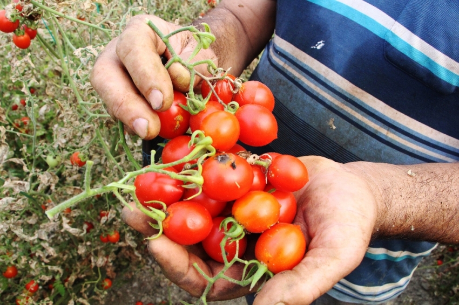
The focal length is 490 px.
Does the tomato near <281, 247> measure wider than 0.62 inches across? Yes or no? yes
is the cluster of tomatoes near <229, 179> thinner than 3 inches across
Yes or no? no
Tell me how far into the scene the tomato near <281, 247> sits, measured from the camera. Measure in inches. 12.1
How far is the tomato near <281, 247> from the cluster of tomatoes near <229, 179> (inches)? 2.1
